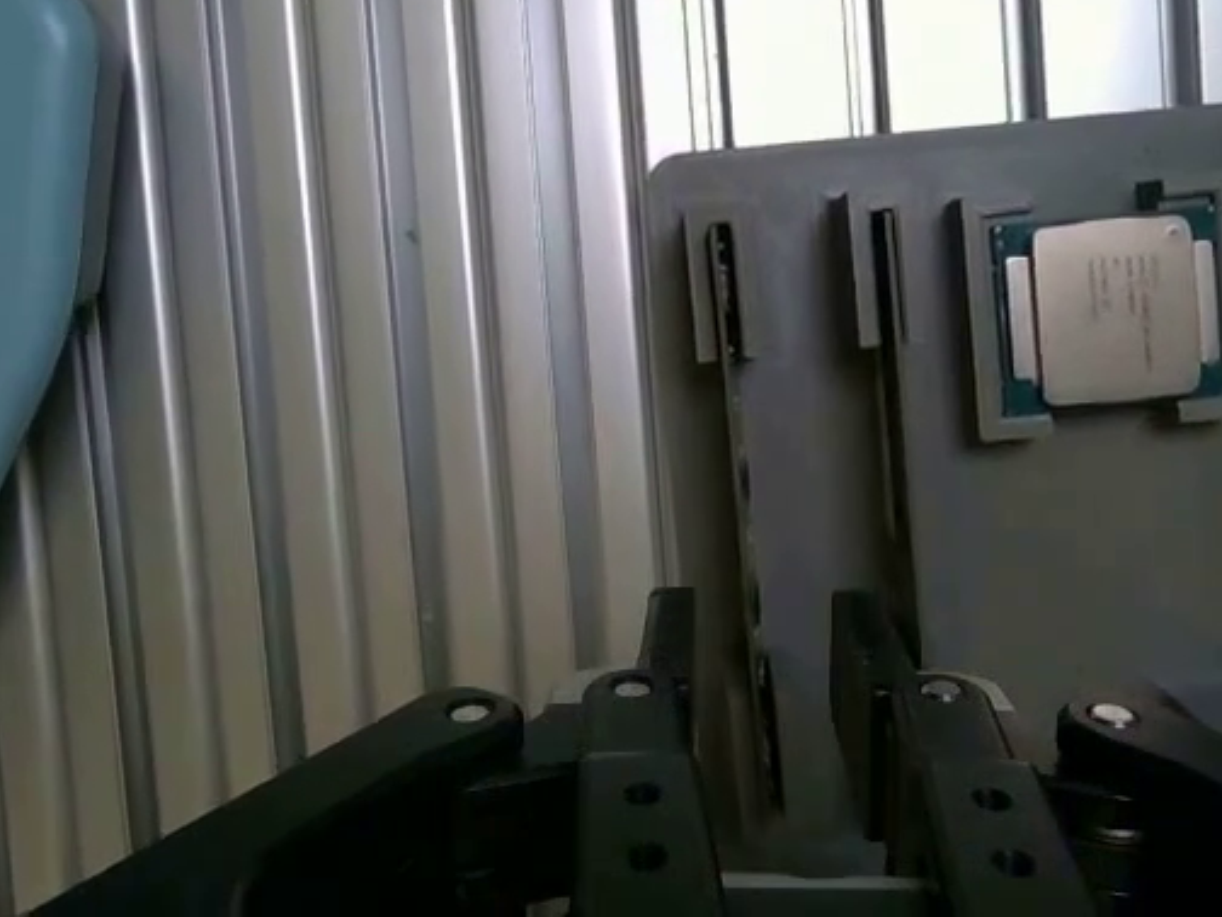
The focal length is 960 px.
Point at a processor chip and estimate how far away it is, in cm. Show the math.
Location: (1116, 299)
Edges: (1111, 220), (1123, 401)
Size in the image = sqrt((1123 - 1111)^2 + (401 - 220)^2) = 181 px
Actual size ≈ 4.2 cm
Distance from the camera = focal length * actual size / size in the image = 960 * 4.2 / 181 = 22.3 cm
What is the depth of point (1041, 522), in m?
0.23
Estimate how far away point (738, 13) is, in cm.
23.9
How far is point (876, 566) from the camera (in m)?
0.24
